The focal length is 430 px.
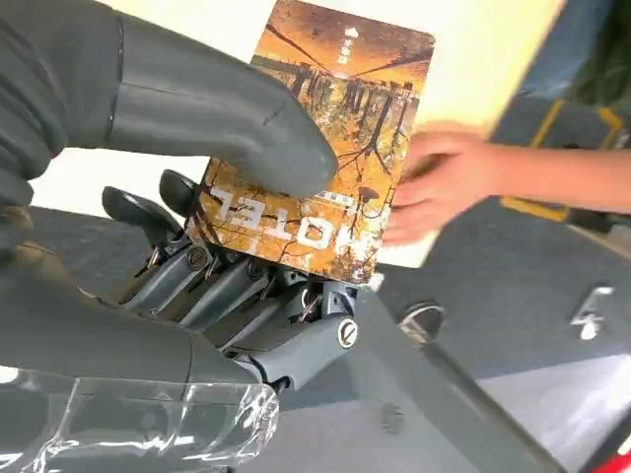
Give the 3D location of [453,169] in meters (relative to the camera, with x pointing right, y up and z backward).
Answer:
(0.134, 0.065, -0.411)

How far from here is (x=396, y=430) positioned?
1.20m

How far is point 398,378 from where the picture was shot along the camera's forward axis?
1221 mm

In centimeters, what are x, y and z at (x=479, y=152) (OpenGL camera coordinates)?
(16.2, 8.3, -41.5)

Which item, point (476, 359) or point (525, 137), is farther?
point (476, 359)

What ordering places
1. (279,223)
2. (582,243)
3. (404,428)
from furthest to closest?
(582,243), (404,428), (279,223)

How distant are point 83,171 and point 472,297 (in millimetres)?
2081

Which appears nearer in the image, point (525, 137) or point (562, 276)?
point (525, 137)

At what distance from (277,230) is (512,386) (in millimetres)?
3291

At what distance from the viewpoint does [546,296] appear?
2.51m

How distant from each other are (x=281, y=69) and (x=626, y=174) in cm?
42.5

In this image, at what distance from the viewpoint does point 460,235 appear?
5.976 feet

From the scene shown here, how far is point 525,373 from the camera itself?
291.0 cm

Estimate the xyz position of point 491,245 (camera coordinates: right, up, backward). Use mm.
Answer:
(827, -44, -1976)

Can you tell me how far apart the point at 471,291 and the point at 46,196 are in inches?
80.60

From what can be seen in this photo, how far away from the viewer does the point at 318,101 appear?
0.13 meters

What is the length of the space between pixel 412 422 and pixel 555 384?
2.83 m

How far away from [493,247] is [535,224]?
0.930ft

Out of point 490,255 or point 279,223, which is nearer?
point 279,223

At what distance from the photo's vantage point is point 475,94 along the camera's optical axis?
433 mm

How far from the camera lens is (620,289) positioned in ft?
9.70

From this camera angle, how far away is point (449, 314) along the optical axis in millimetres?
2072

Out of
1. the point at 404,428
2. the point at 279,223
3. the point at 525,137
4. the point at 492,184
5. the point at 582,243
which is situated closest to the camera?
the point at 279,223
